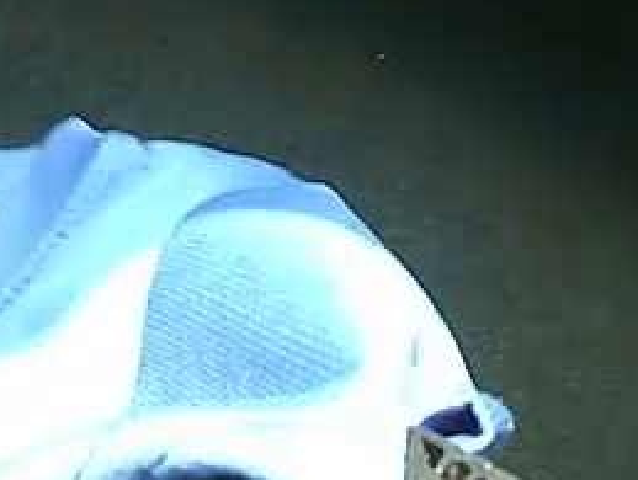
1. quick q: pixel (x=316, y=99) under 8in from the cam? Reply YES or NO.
NO.
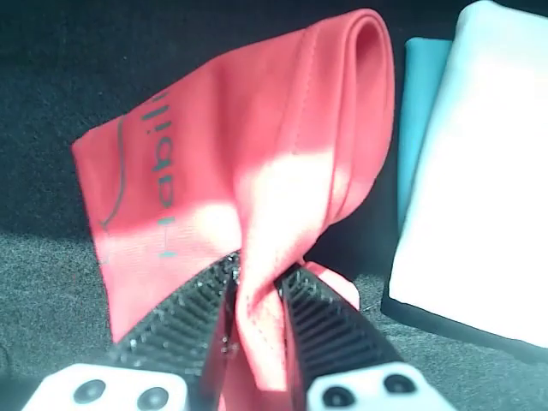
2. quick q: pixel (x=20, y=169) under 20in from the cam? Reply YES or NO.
YES.
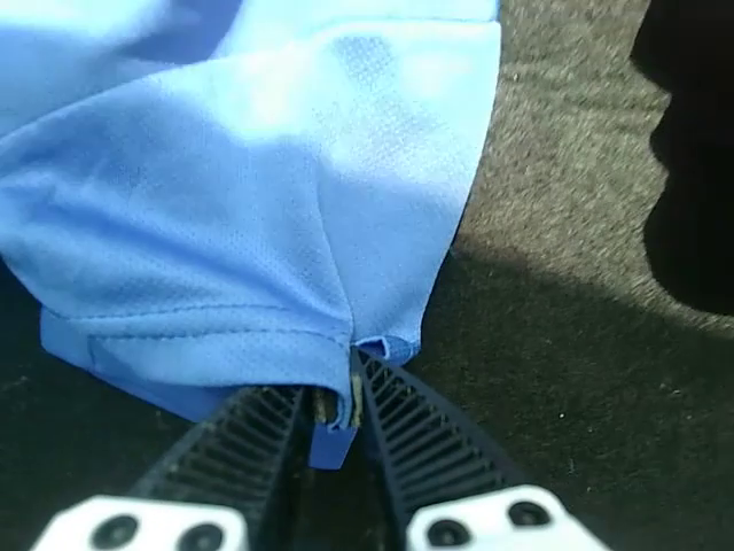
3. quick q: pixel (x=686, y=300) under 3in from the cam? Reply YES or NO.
NO.
